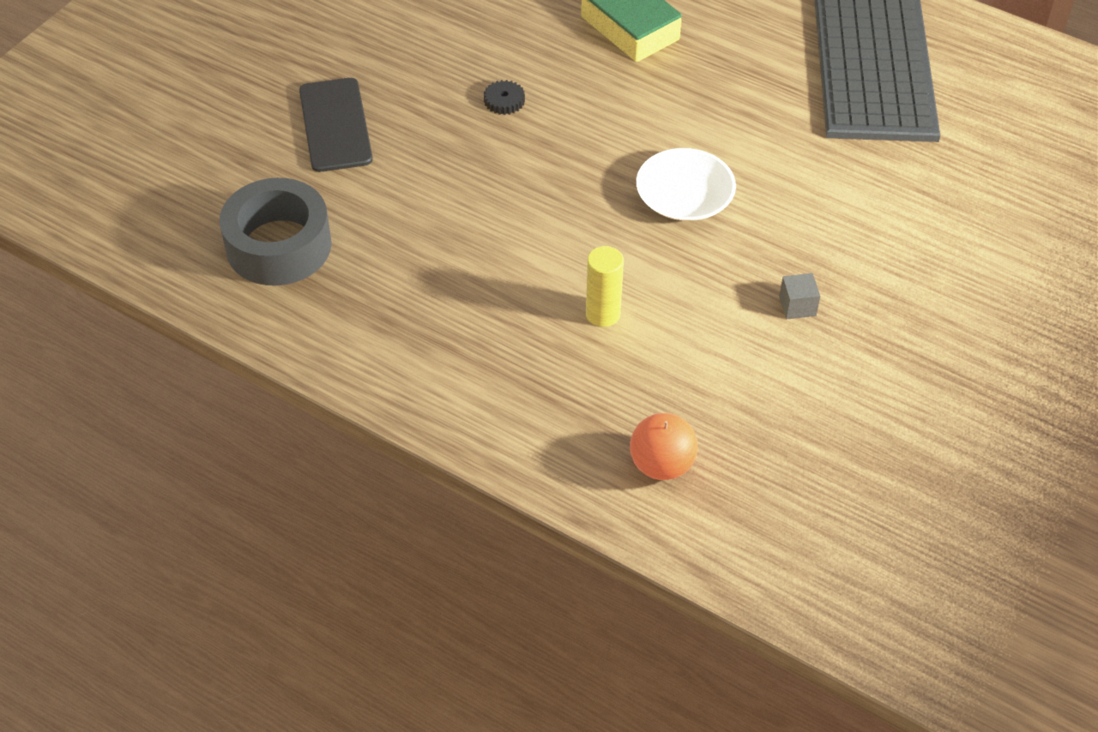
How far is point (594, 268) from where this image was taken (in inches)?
63.99

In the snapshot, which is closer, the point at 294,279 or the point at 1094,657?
the point at 1094,657

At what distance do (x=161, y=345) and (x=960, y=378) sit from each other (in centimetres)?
136.9

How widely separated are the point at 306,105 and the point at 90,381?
0.82m

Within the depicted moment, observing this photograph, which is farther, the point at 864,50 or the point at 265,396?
the point at 265,396

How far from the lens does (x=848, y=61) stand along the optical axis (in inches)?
75.76

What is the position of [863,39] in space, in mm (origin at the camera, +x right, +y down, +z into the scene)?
(381, -395, 1948)

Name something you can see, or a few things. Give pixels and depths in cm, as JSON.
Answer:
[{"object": "bowl", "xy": [685, 184], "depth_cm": 181.5}, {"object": "gear", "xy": [503, 97], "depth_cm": 189.1}]

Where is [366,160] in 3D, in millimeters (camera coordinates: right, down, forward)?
(-207, -234, 1831)

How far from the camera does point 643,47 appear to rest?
1934mm

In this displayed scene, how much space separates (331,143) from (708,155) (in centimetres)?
43.2

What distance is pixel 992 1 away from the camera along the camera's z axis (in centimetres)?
279.2

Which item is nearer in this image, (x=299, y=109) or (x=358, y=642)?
(x=299, y=109)

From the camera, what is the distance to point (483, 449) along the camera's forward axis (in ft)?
5.23

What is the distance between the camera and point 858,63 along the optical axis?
1922 mm

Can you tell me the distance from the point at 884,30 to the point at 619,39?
0.32m

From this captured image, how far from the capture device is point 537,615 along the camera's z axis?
7.390ft

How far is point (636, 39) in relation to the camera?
6.303 ft
